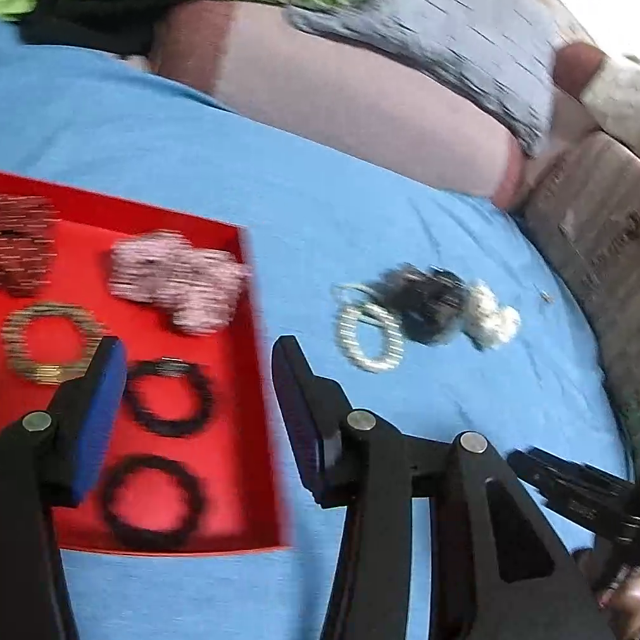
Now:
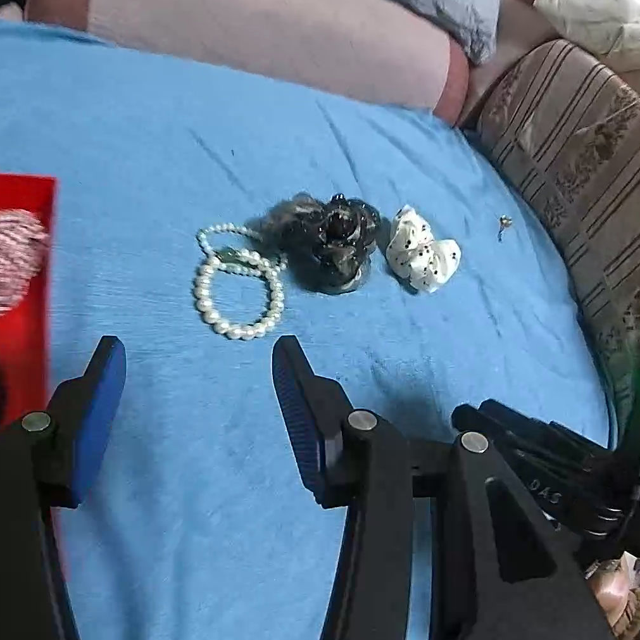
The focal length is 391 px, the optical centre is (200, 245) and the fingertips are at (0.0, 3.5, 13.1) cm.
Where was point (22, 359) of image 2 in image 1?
[223, 374]
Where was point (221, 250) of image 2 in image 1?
[353, 303]
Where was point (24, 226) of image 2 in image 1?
[228, 264]
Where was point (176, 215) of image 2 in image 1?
[313, 270]
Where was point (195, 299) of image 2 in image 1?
[336, 338]
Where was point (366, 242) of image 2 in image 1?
[458, 305]
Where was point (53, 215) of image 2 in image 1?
[246, 258]
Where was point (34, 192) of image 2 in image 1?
[223, 236]
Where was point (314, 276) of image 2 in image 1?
[417, 330]
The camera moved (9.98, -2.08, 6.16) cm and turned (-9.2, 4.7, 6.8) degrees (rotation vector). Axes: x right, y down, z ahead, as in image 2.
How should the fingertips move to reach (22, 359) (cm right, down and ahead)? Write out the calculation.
Match in image 1: (223, 374)
Lens distortion: too large to triangulate
Estimated depth ≈ 19.5 cm
Right of the camera ≈ -9.9 cm
Down from the camera ≈ 6.3 cm
From the fingertips = (right, down, depth) - fingertips = (-9.9, 6.3, 19.5) - (0.0, 3.5, 13.1) = (-9.9, 2.8, 6.4) cm
Would closing now pinch that exact spot? no
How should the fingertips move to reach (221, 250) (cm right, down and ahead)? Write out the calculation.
Match in image 1: (353, 303)
Lens distortion: too large to triangulate
Estimated depth ≈ 28.1 cm
Right of the camera = (x - centre x) × depth / focal length = (221 - 200) × 28.1 / 391 = 1.5 cm
Down from the camera = (y - centre y) × depth / focal length = (250 - 245) × 28.1 / 391 = 0.4 cm
From the fingertips = (right, down, depth) - fingertips = (1.5, 0.4, 28.1) - (0.0, 3.5, 13.1) = (1.5, -3.1, 15.0) cm
Would closing now pinch that exact spot? no
